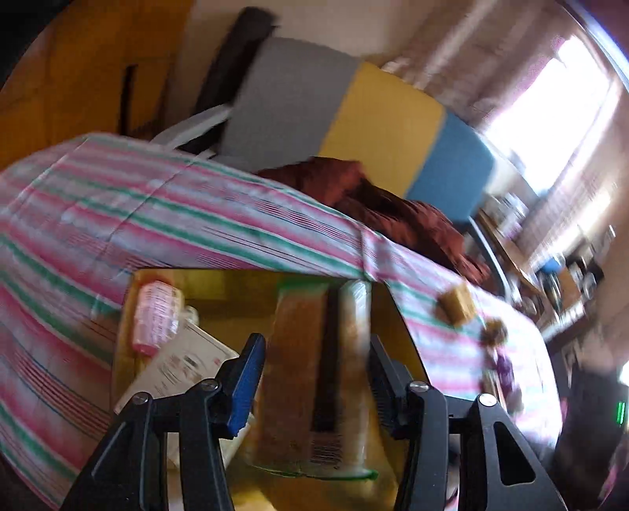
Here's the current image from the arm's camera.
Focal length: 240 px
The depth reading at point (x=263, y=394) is 95 mm.
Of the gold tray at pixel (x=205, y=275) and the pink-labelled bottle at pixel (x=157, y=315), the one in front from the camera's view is the pink-labelled bottle.
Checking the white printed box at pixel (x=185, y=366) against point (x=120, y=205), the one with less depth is the white printed box at pixel (x=185, y=366).
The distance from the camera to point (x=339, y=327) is 110 mm.
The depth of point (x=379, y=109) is 705 mm.
